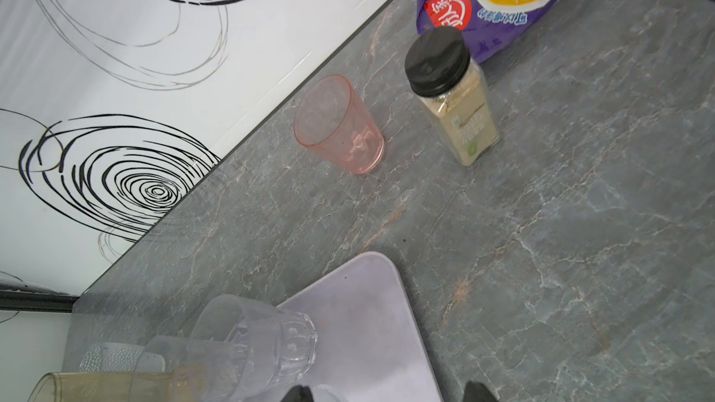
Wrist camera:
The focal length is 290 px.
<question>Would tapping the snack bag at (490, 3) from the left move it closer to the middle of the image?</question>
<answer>No</answer>
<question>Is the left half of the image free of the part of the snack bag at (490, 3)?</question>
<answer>Yes</answer>
